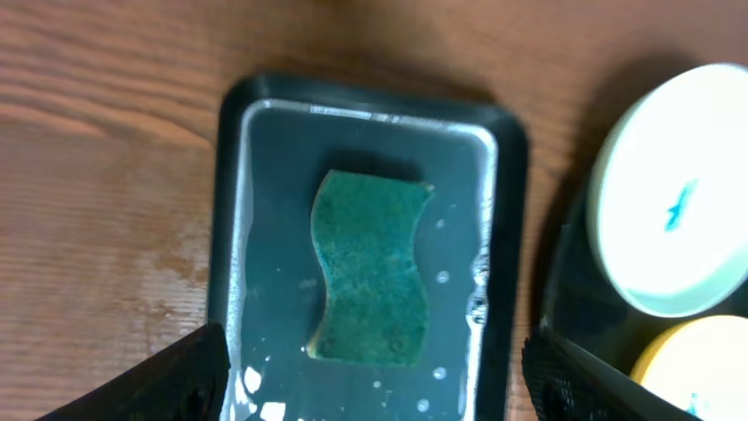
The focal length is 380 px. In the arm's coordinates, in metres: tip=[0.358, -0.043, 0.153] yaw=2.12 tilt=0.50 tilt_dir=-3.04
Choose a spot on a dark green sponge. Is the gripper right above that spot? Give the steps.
Dark green sponge: at (367, 209)
Where the gripper would land: (321, 264)
Gap right in the image ≈ 0.027 m
Gap up in the image ≈ 0.034 m
Image right, in the arm's axes = (cos(yaw), sin(yaw)) = (cos(2.12), sin(2.12)) = (-0.522, 0.853)
Image up, in the arm's axes = (-sin(yaw), cos(yaw)) = (-0.853, -0.522)
Move = gap right × image right + gap up × image up = 0.027 × (-0.522, 0.853) + 0.034 × (-0.853, -0.522) = (-0.043, 0.005) m
Goal = tip + move = (0.358, -0.043) + (-0.043, 0.005) = (0.315, -0.038) m
Length of the move = √((-0.043)² + 0.005²) = 0.043 m
Lined up (within 0.02 m)? 0.043 ≥ 0.02, so no
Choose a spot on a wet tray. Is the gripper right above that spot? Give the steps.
Wet tray: at (305, 128)
Where the gripper would land: (321, 264)
Gap right in the image ≈ -0.010 m
Gap up in the image ≈ 0.086 m
Image right, in the arm's axes = (cos(yaw), sin(yaw)) = (cos(2.12), sin(2.12)) = (-0.522, 0.853)
Image up, in the arm's axes = (-sin(yaw), cos(yaw)) = (-0.853, -0.522)
Move = gap right × image right + gap up × image up = -0.010 × (-0.522, 0.853) + 0.086 × (-0.853, -0.522) = (-0.068, -0.053) m
Goal = tip + move = (0.358, -0.043) + (-0.068, -0.053) = (0.290, -0.096) m
Length of the move = √((-0.068)² + (-0.053)²) = 0.086 m
Lined up (within 0.02 m)? 0.086 ≥ 0.02, so no
